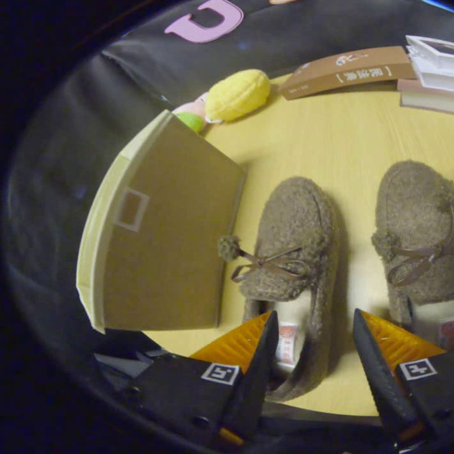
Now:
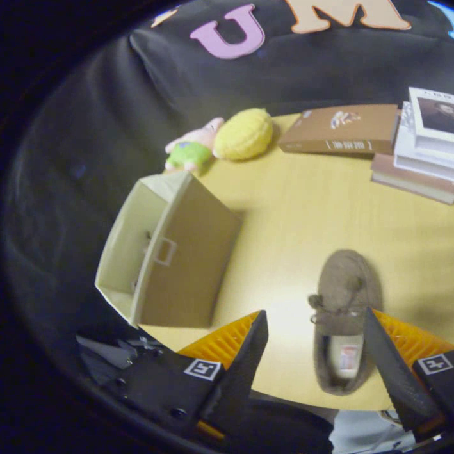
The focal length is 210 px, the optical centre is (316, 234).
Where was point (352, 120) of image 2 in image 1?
[359, 57]
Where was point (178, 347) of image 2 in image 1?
[189, 351]
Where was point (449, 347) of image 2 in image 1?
on the gripper
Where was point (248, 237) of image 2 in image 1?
[257, 189]
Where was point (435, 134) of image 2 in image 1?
[453, 56]
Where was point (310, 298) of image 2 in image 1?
[377, 235]
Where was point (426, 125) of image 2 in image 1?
[440, 51]
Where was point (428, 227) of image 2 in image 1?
out of view
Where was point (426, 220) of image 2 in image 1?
out of view
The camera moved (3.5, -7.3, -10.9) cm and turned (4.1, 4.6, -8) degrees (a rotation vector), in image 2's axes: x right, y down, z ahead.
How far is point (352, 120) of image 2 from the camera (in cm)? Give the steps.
Same point in image 1: (359, 57)
Lens distortion: too large to triangulate
Estimated depth ≈ 39.9 cm
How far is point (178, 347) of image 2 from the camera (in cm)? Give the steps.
Same point in image 1: (189, 351)
Lens distortion: too large to triangulate
Estimated depth ≈ 30.7 cm
